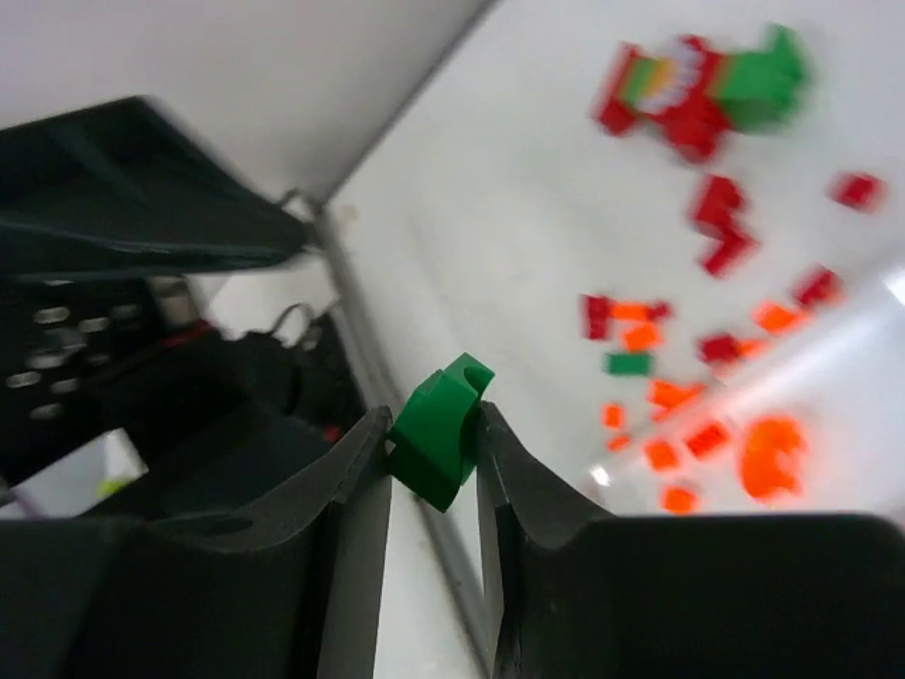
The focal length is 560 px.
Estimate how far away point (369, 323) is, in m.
0.603
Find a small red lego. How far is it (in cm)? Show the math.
Position in the image: (859, 191)
Edge pixels: (850, 206), (866, 174)
Span in the image = sqrt((866 - 850)^2 + (206 - 174)^2) = 36 px
Physical span: about 2.1 cm
Distance from the camera = focal length * physical span / span in the image = 560 * 2.1 / 36 = 32.7 cm
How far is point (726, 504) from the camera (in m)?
0.339
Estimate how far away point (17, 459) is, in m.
0.188
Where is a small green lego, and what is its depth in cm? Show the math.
Position in the image: (431, 459)
Edge pixels: (408, 487), (483, 366)
Span in the image = sqrt((483 - 408)^2 + (487 - 366)^2) = 142 px
Physical span: about 3.5 cm
Distance from the camera = focal length * physical span / span in the image = 560 * 3.5 / 142 = 13.8 cm
